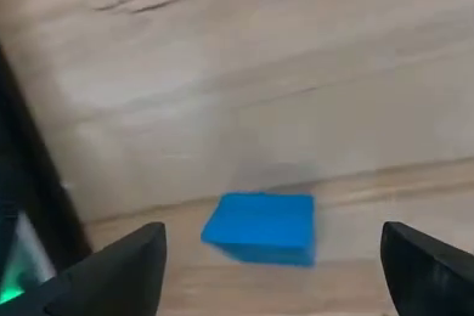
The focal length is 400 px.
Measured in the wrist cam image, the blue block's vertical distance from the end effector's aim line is 0.1 inches up.
